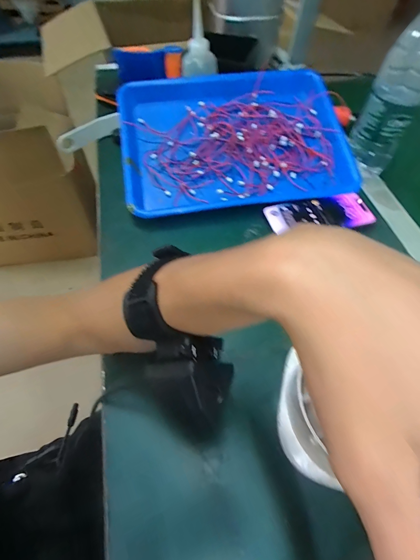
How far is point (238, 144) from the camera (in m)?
0.469
